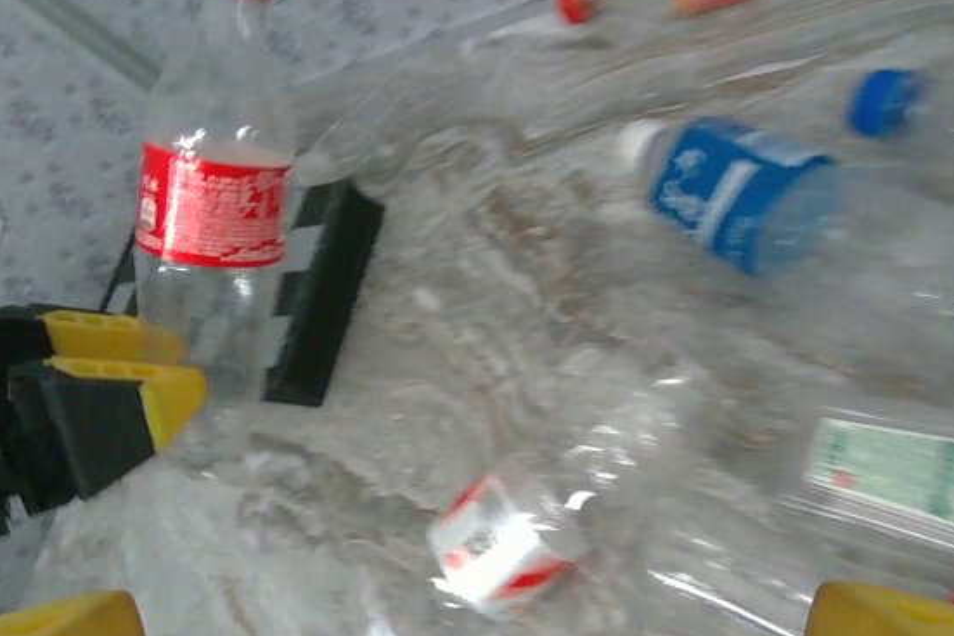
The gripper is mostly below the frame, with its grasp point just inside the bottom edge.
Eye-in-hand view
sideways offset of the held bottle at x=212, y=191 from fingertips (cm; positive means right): -10.7
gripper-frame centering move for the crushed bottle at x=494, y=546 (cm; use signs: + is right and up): [+1.1, -13.9]
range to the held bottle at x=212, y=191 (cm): 27.9
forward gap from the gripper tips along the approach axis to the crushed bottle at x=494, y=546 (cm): 18.0
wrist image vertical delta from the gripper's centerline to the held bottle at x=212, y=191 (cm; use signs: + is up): +1.8
